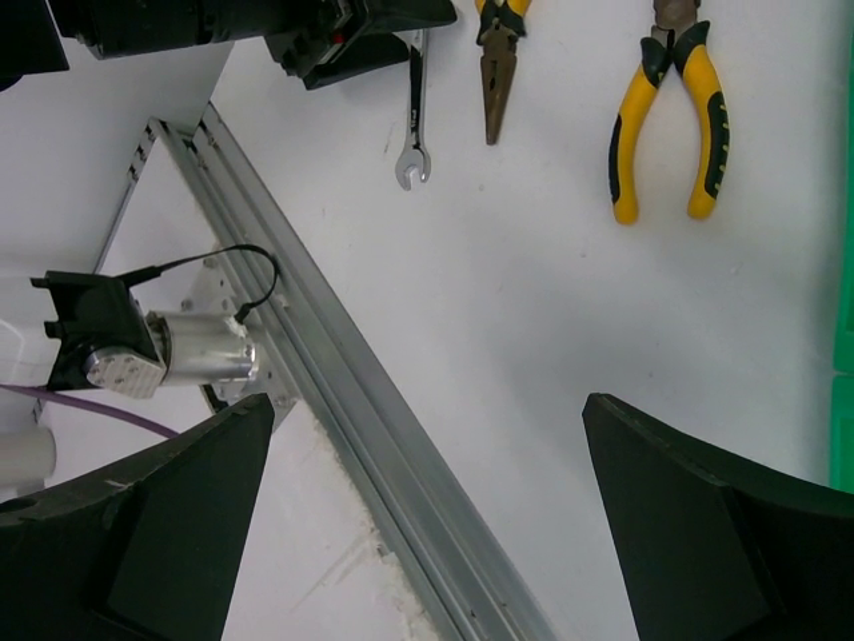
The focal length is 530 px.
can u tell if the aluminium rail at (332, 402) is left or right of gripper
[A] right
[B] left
[B]

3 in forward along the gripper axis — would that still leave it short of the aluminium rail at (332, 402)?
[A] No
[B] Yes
[B]

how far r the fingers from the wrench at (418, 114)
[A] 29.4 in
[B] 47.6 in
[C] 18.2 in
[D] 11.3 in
[D]

